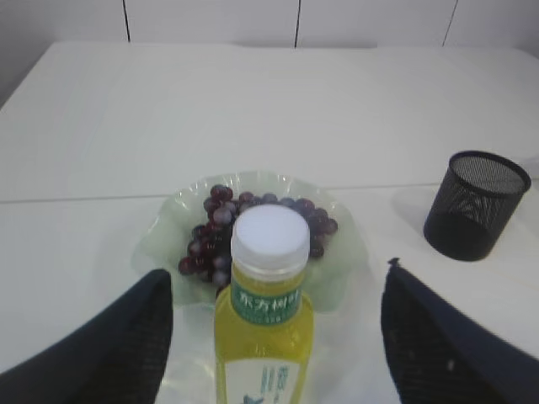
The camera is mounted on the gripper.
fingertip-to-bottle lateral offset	Left by 0.2 inches.
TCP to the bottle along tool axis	3.4 inches.
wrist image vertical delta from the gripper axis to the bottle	Down by 3.1 inches.
